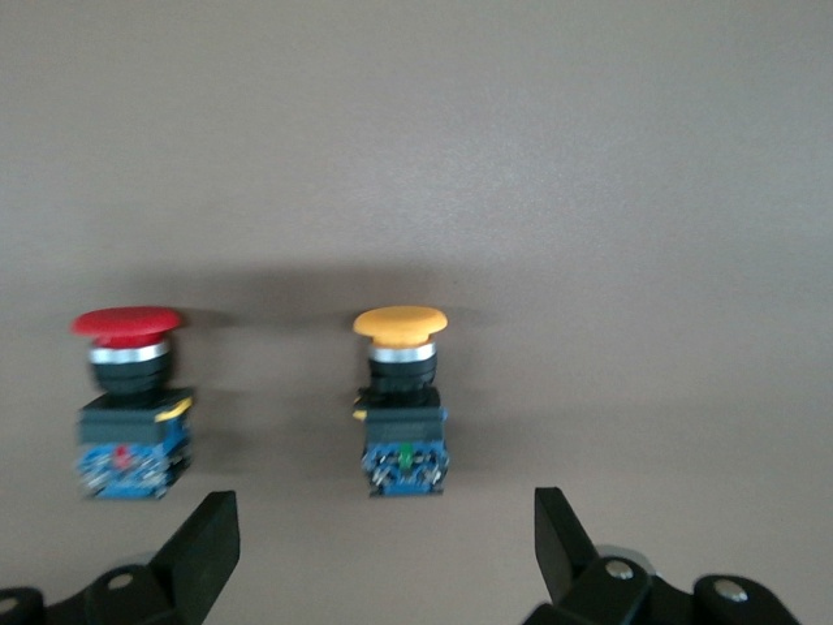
- Which direction, right or left, should a viewer glance to move from the red-capped button at (132,326) over to the yellow button at (395,326) in this picture? Format: JSON
- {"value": "right"}
- Which way do you tap the red-capped button at (132,326), right or left in this view, to close the gap between it and the yellow button at (395,326)? Format: JSON
- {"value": "right"}
